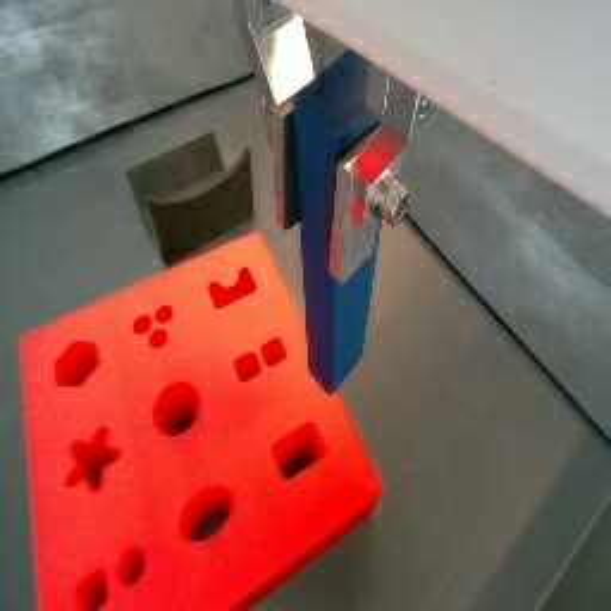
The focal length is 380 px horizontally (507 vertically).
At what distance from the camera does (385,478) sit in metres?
0.329

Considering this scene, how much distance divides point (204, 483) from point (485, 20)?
10.60 inches

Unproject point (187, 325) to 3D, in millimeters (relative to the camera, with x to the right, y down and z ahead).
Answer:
(-100, 12, 336)

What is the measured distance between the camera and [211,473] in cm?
27.7

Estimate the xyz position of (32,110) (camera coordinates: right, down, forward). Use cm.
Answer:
(-35.9, -19.9, 49.8)

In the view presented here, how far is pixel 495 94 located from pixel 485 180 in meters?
0.416

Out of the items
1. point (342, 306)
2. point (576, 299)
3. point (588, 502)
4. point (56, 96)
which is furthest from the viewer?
point (56, 96)

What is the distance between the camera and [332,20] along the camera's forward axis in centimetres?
8.2

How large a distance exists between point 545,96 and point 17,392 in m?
0.436

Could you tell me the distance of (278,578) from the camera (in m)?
0.265

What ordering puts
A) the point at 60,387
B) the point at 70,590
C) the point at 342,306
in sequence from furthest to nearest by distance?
the point at 60,387
the point at 70,590
the point at 342,306

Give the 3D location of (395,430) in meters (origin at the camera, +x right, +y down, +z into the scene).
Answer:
(0.091, 0.087, 0.350)

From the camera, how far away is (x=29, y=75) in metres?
0.496

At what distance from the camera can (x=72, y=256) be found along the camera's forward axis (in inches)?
17.19

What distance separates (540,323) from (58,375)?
1.521 ft

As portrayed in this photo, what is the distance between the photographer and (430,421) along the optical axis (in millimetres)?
356

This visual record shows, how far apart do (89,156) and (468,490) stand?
1.847 feet

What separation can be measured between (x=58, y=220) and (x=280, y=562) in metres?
0.414

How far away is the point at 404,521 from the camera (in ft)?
1.028

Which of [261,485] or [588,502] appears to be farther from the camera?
[588,502]

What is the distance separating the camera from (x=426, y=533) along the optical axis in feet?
1.016

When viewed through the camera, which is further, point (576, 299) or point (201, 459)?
point (576, 299)

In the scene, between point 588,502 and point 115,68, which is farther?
point 115,68
